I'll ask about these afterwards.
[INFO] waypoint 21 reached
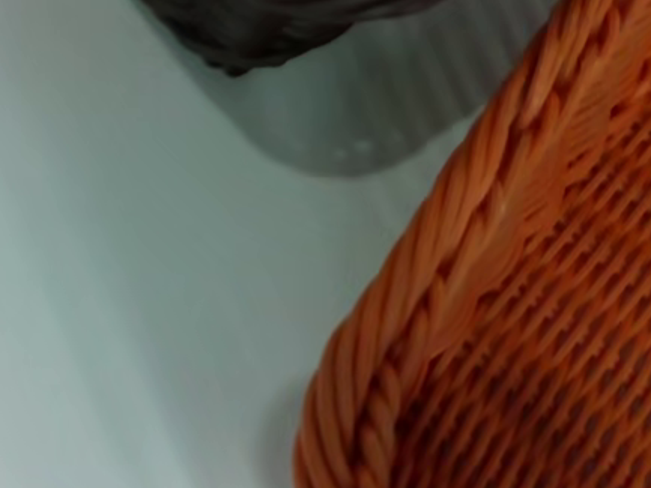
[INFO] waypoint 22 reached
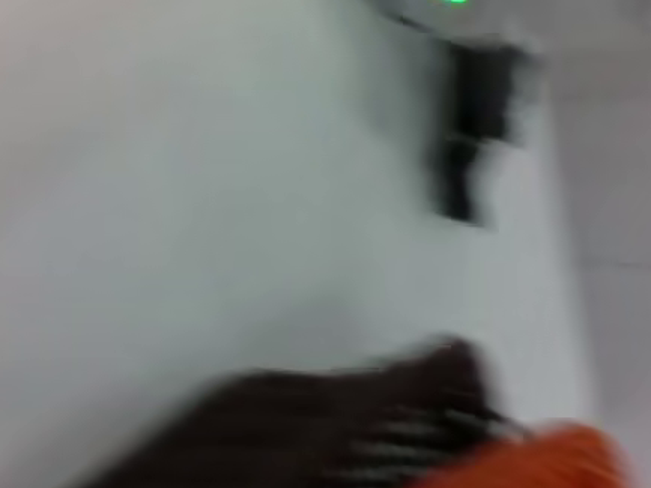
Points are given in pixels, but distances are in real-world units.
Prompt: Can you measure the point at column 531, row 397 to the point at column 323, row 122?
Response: 34.0 cm

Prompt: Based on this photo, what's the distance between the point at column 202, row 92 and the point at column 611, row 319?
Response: 61.0 cm

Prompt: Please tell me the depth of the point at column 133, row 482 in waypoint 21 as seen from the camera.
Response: 21.8 cm

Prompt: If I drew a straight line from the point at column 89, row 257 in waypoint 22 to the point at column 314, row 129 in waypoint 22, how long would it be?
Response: 13.6 cm

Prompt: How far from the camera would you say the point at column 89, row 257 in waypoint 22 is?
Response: 31.2 cm

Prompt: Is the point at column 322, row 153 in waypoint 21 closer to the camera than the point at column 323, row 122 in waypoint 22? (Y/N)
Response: Y

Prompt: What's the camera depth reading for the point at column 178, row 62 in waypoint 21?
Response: 24.1 cm

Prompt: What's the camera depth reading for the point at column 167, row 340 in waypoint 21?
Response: 22.8 cm

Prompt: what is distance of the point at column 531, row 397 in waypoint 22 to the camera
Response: 67.0 cm

